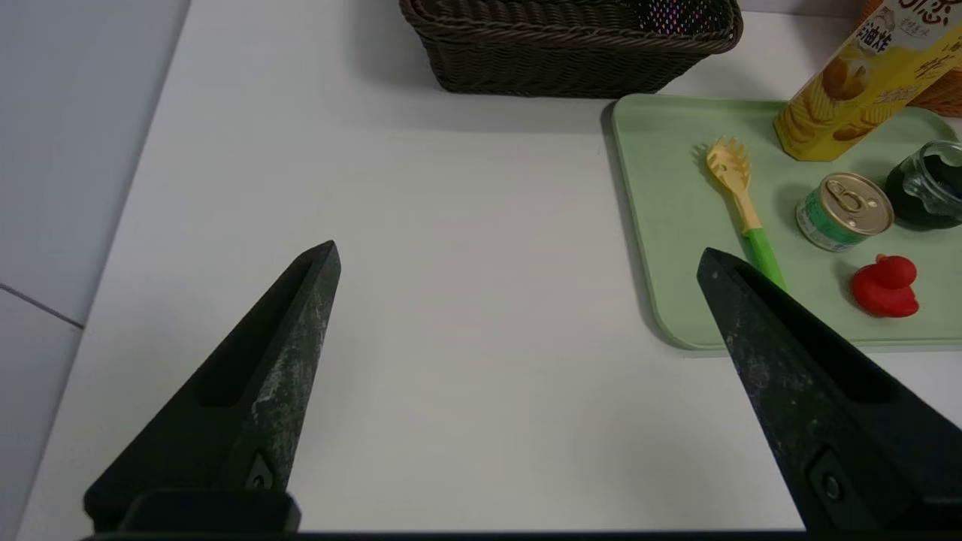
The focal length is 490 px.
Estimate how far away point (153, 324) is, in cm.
34.3
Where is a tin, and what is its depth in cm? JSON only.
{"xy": [843, 215], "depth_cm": 40.9}
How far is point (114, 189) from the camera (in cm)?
38.4
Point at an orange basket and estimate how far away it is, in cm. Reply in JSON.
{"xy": [933, 102], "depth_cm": 51.3}
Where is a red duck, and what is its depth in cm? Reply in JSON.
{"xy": [883, 280], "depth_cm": 39.3}
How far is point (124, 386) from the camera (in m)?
0.32
